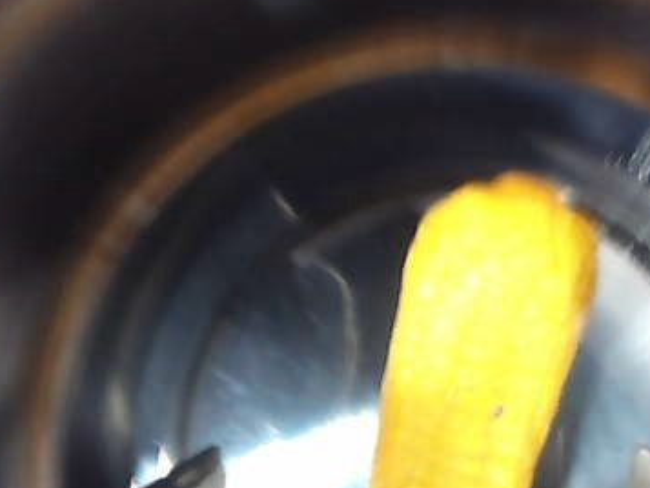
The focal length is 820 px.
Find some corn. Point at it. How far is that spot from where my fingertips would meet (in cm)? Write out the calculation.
Where the fingertips would meet: pixel (429, 467), depth ≈ 13.4 cm
Corn: pixel (468, 456), depth ≈ 15.0 cm
Forward = object depth − fingertip depth = 15.0 − 13.4 = 1.6 cm
Right of the fingertips ≈ 0.7 cm
Down from the fingertips ≈ 0.1 cm
Straight-line distance = √(forward² + right² + down²) = √(1.6² + 0.7² + 0.1²) = 1.7 cm
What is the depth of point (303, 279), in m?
0.21
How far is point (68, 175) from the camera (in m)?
0.15
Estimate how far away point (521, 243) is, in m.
0.15
